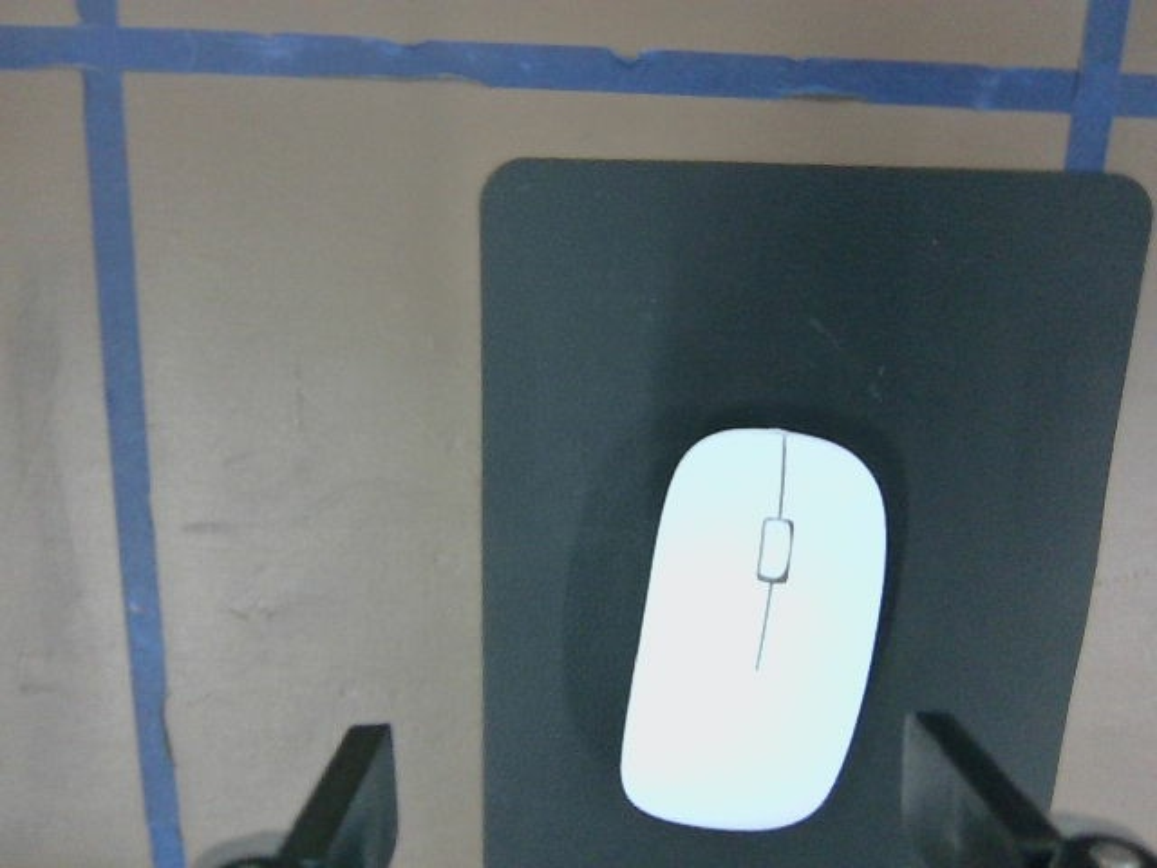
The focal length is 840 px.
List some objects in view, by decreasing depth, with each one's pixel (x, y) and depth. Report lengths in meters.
- black mouse pad: [968, 335], 0.212 m
- blue tape: [112, 232], 0.208 m
- white computer mouse: [758, 632], 0.207 m
- blue tape: [501, 66], 0.199 m
- blue tape: [1110, 49], 0.197 m

